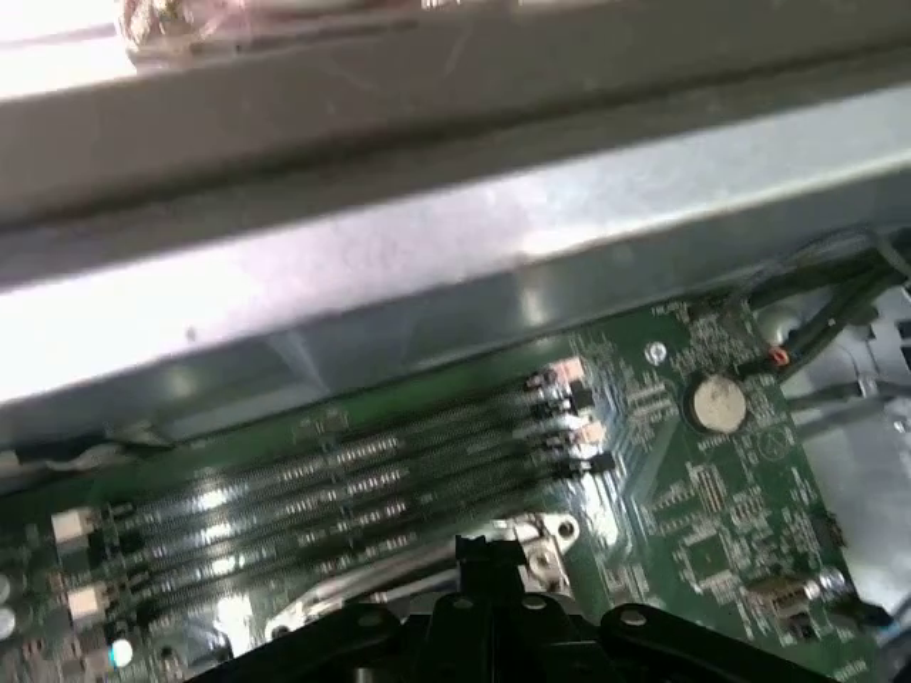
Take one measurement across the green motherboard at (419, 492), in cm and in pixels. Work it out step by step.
True size ≈ 26.5 cm
Edges: (24, 493), (817, 491)
Size in pixels = √((817 - 24)² + (493 - 491)²) = 793 px
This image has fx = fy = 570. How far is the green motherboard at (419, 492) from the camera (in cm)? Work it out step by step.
Depth = focal length · true size / size in pixels = 570 · 26.5 / 793 = 19.0 cm
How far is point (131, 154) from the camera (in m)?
0.036
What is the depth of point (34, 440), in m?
0.130
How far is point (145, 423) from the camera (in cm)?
15.6
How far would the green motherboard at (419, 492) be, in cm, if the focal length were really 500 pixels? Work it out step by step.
Depth = focal length · true size / size in pixels = 500 · 26.5 / 793 = 16.7 cm
